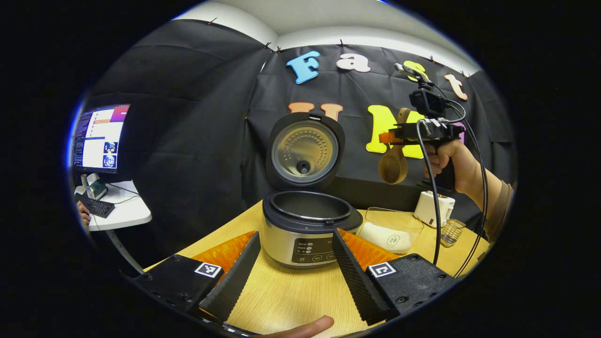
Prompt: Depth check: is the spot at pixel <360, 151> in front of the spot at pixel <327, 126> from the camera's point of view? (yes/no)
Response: No.

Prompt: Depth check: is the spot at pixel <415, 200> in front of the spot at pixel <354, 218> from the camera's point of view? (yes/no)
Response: No.

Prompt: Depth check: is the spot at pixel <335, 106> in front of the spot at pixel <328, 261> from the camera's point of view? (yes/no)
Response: No.

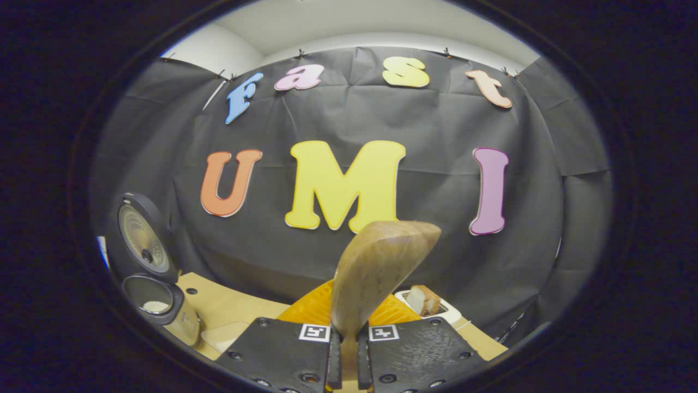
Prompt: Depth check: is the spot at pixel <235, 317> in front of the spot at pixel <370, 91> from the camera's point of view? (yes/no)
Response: Yes.

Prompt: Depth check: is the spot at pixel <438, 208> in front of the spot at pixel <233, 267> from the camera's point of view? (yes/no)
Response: Yes.

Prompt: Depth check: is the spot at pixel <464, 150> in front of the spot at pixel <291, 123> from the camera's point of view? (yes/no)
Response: Yes.

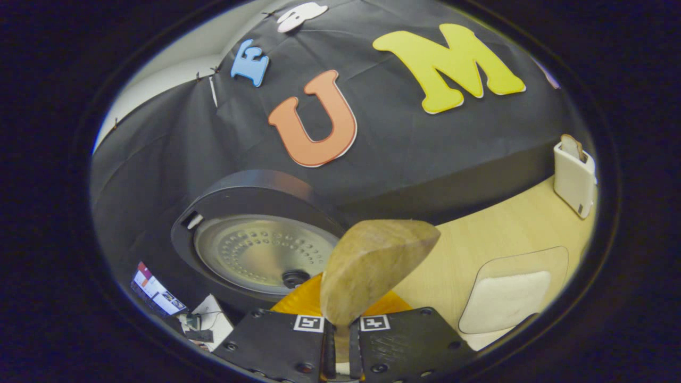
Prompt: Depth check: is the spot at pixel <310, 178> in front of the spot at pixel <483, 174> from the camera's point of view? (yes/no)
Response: No.

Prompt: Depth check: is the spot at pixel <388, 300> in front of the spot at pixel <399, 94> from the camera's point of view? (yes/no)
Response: Yes.

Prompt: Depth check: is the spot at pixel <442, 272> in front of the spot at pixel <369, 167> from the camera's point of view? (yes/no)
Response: Yes.

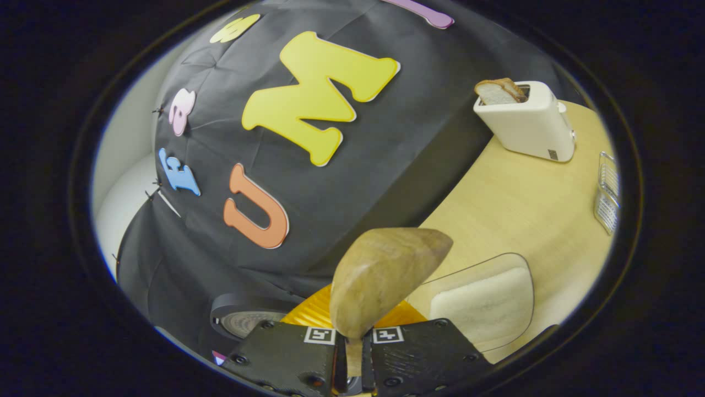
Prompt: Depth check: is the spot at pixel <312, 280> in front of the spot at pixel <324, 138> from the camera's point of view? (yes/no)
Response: No.

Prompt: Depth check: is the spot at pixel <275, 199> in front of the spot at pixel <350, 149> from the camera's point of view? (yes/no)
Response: No.

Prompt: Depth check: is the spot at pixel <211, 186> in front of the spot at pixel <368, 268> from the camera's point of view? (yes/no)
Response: No.

